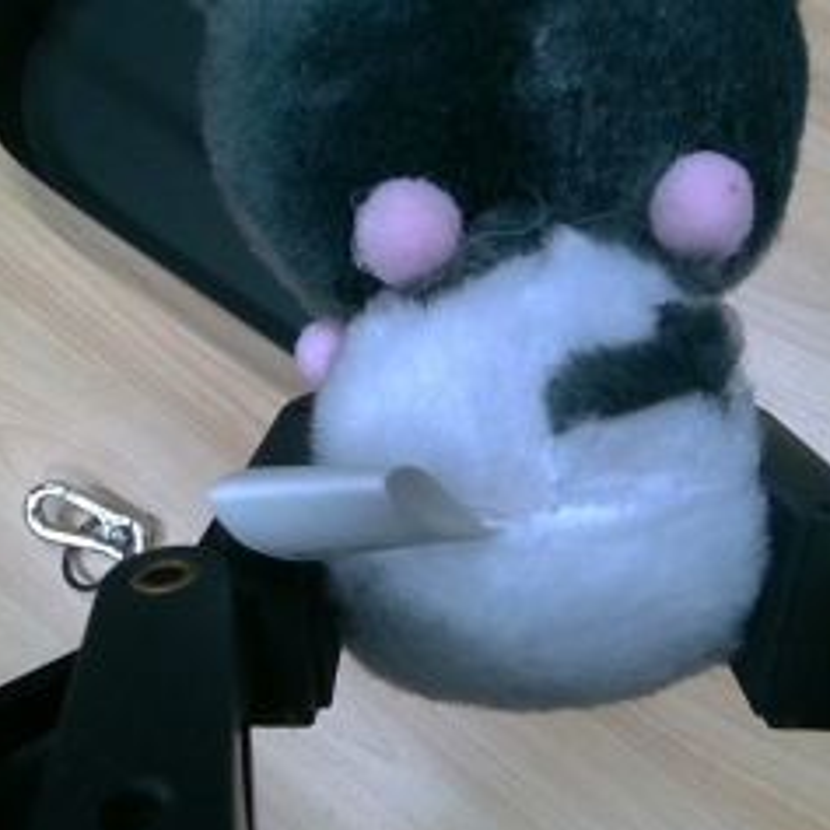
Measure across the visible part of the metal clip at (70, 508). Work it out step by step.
Real size: about 3.5 cm
Endpoints: (50, 481), (105, 554)
Size in the image = sqrt((105 - 50)^2 + (554 - 481)^2) = 91 px
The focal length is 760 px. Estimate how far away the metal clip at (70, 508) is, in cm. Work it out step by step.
Depth = focal length * real size / size in the image = 760 * 3.5 / 91 = 29.2 cm
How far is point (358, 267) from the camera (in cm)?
7.2
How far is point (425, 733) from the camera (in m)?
0.266
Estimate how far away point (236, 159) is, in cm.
7.2
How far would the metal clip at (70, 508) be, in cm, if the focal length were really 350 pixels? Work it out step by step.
Depth = focal length * real size / size in the image = 350 * 3.5 / 91 = 13.5 cm
